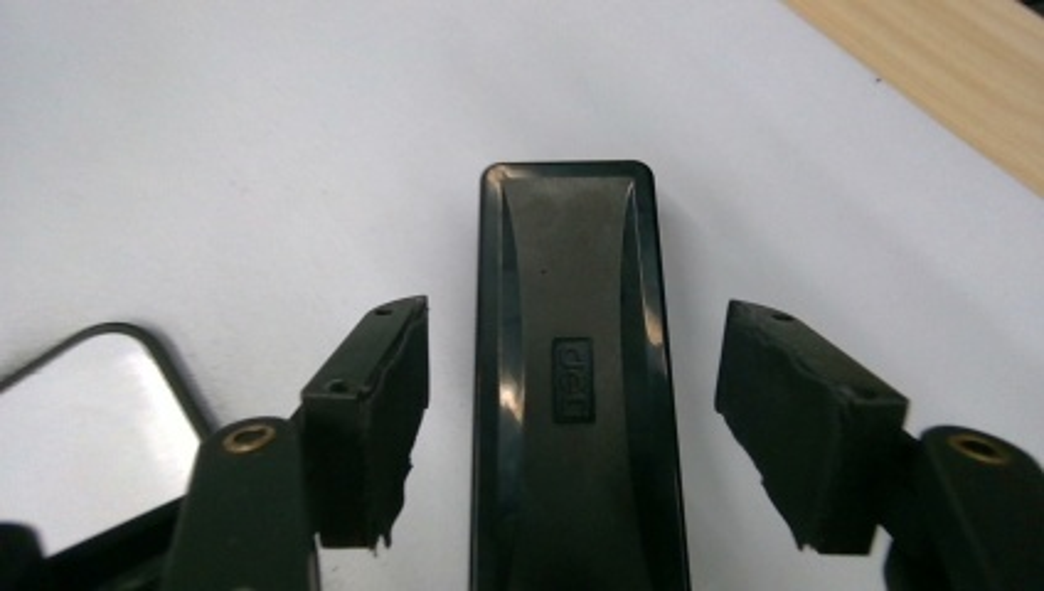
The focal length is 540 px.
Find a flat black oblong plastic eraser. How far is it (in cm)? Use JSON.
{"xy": [572, 380], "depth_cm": 11.6}
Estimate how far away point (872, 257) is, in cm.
16.7
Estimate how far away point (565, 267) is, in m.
0.14
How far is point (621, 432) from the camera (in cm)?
11.0
